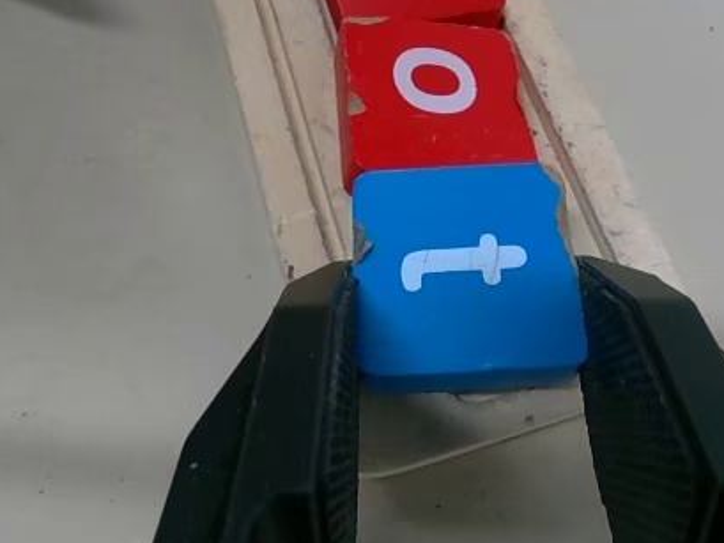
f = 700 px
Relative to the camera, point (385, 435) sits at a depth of 10.1cm.
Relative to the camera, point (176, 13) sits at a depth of 13.3cm.
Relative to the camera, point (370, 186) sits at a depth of 9.7cm.
